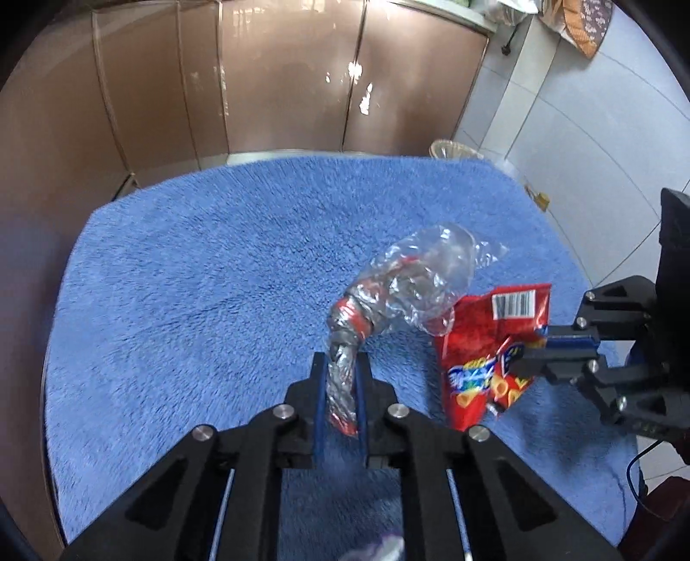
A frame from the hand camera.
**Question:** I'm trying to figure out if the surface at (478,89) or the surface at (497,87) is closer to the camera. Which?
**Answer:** surface at (497,87)

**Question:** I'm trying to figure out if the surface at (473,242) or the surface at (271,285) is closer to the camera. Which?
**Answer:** surface at (473,242)

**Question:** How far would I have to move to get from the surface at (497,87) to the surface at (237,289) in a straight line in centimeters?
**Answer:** 99.3

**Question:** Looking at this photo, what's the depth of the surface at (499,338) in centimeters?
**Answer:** 11.1

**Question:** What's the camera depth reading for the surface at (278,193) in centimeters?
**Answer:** 22.2

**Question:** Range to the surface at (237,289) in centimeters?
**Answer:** 17.2

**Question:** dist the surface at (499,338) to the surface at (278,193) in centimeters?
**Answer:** 20.5

